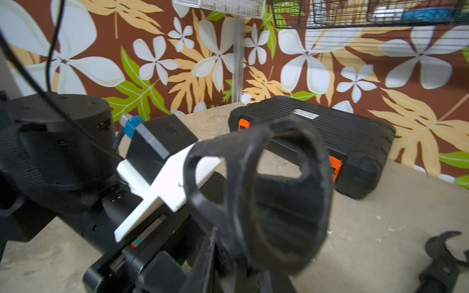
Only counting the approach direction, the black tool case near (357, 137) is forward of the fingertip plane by twenty-seven centimetres.
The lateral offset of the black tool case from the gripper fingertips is twenty-seven centimetres to the right.
